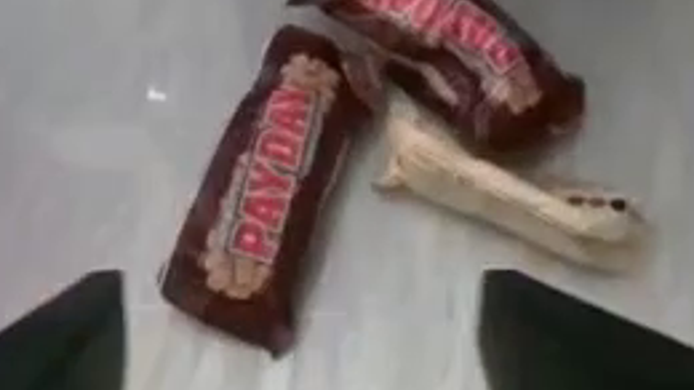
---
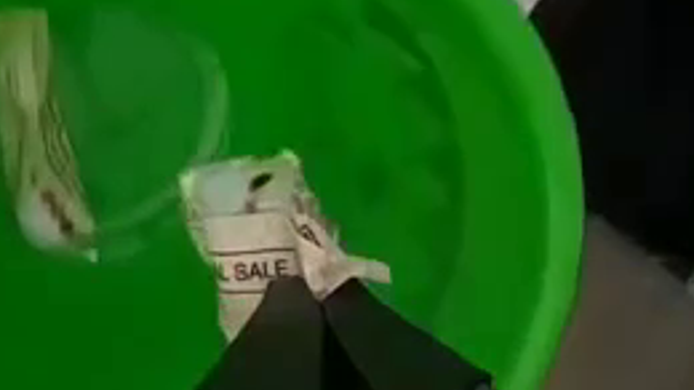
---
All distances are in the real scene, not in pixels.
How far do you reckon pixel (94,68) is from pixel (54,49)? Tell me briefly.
approx 1.3 centimetres
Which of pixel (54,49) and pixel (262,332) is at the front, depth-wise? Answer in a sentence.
The nearer one is pixel (262,332).
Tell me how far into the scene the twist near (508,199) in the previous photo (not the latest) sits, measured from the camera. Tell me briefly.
24.2 centimetres, roughly.
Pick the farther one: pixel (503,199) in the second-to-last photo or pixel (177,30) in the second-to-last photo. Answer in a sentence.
Pixel (177,30) in the second-to-last photo sits farther back.
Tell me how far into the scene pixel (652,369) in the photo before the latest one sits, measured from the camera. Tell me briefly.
8.2 centimetres.
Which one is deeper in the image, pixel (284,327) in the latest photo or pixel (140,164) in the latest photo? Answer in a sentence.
Pixel (140,164) in the latest photo is farther.
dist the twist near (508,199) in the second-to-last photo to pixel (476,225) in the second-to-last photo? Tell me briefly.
2.0 centimetres or so.
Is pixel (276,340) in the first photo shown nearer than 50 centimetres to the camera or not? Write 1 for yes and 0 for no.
1
